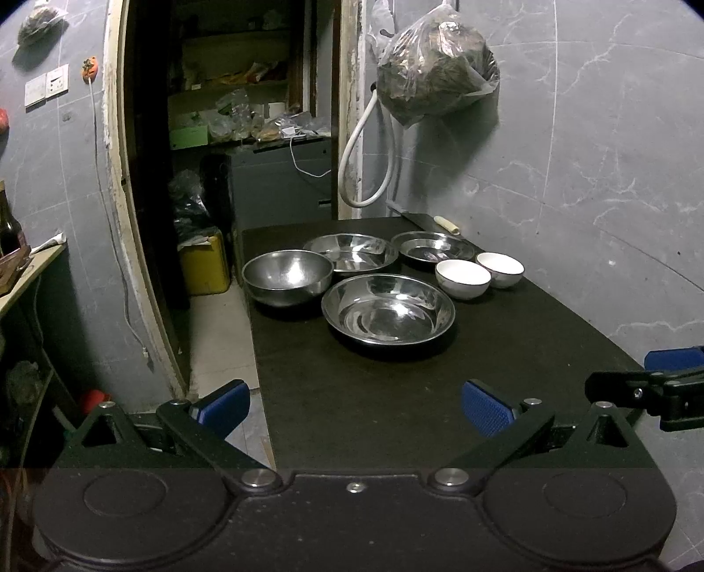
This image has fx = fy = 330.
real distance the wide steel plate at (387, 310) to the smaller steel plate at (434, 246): 27.2 centimeters
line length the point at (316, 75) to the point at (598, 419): 222.3 centimeters
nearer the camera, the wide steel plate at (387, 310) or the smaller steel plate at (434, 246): The wide steel plate
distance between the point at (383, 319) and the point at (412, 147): 65.0 centimeters
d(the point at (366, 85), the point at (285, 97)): 133.9 centimeters
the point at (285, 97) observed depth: 185.4 centimeters
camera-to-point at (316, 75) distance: 170.4 centimeters
